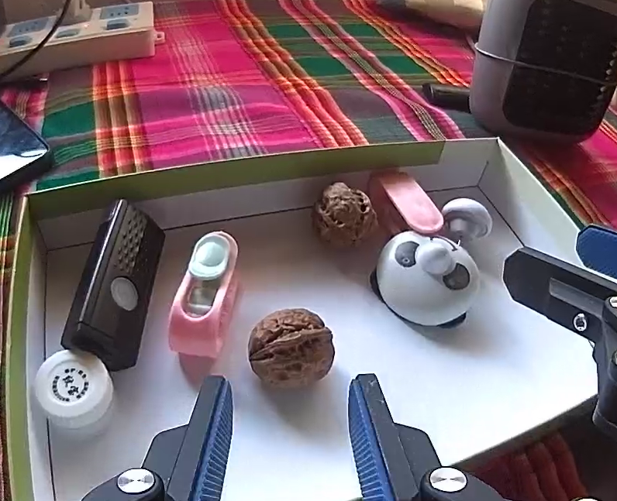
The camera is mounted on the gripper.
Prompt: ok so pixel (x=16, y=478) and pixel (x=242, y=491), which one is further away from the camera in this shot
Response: Pixel (x=242, y=491), I'd say.

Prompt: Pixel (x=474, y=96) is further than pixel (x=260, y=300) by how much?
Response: I'd say 11.2 centimeters.

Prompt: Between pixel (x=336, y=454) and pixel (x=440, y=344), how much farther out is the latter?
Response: Around 3.7 centimeters deeper.

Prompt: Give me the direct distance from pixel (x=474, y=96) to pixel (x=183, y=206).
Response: approx 21.7 centimeters

